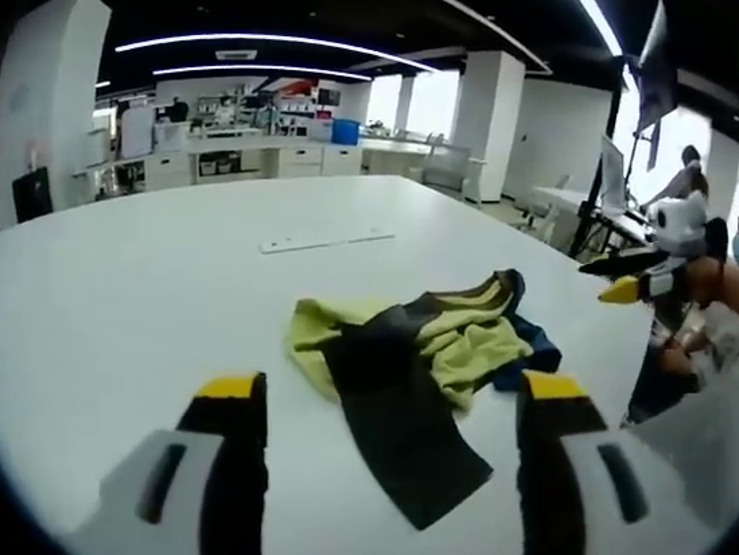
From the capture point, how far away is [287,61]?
4498 millimetres

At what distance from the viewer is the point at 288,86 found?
4.92 meters

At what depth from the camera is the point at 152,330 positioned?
295 mm

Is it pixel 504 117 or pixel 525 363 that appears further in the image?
pixel 504 117

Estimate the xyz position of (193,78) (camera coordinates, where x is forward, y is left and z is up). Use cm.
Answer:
(395.4, 380.3, 400.0)

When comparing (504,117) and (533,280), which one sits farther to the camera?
(504,117)

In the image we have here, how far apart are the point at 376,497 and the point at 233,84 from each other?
6.75 m

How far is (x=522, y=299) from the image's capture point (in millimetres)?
459

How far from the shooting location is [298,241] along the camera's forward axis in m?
0.56

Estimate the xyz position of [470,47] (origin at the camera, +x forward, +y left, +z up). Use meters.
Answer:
(3.255, -1.579, 3.699)

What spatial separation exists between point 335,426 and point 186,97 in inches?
265.18

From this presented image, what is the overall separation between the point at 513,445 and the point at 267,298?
14.39 inches

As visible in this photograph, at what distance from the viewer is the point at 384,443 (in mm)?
225

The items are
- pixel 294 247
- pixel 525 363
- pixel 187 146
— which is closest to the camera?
pixel 525 363

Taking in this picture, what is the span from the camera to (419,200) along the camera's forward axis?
3.136ft

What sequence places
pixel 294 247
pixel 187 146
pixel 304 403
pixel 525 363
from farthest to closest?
pixel 187 146
pixel 294 247
pixel 525 363
pixel 304 403

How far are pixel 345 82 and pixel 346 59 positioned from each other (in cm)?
62.5

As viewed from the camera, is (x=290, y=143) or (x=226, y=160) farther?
(x=226, y=160)

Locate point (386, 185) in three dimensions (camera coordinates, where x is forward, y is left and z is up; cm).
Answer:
(110.8, -6.9, 37.3)

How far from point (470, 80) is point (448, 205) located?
4.08m

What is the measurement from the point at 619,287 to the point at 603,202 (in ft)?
2.05

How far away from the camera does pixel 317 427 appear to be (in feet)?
0.78

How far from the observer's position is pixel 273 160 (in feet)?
7.61
